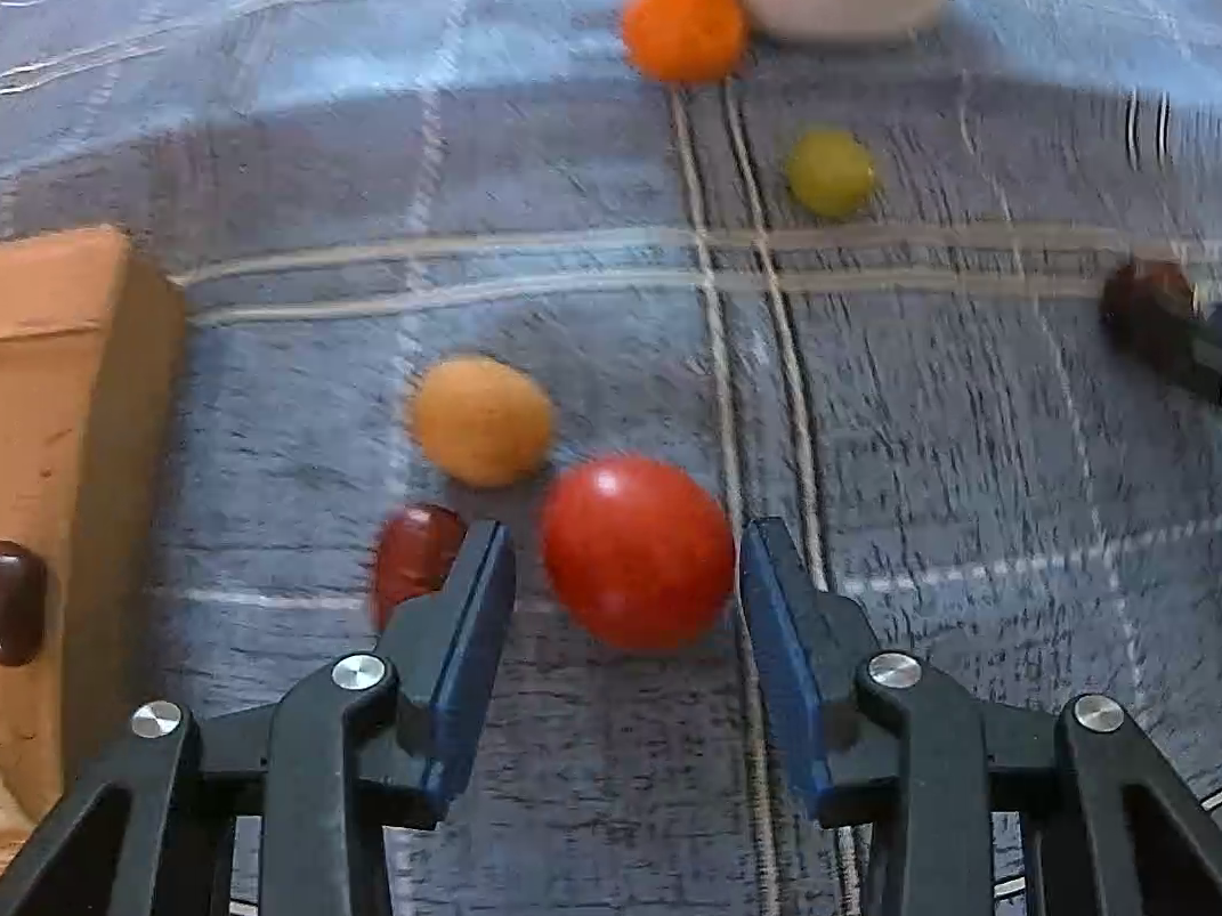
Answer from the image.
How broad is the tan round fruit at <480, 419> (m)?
It's about 0.030 m across.
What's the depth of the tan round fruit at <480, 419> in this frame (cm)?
12.8 cm.
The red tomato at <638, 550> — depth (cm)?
About 10.9 cm from the camera.
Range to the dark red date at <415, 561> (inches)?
It's 4.7 in away.
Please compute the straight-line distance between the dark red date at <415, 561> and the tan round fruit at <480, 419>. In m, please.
They're about 0.029 m apart.
